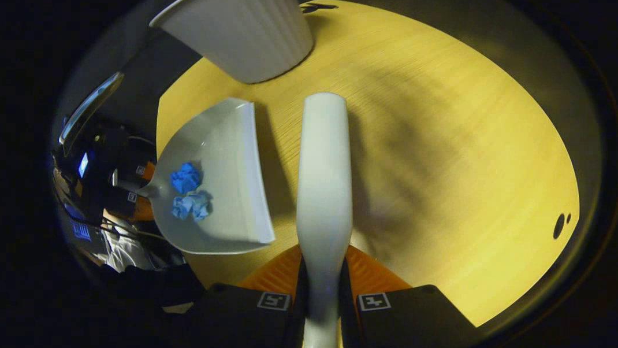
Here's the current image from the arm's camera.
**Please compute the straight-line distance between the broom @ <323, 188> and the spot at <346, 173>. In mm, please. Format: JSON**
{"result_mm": 17}

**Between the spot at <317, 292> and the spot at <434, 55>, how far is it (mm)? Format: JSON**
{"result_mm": 319}

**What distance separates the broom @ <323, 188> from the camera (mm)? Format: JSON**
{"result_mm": 101}

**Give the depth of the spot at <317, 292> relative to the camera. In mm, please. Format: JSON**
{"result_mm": 90}

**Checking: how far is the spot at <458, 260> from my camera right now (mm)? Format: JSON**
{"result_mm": 127}

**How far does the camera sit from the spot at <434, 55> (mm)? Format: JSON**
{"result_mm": 158}

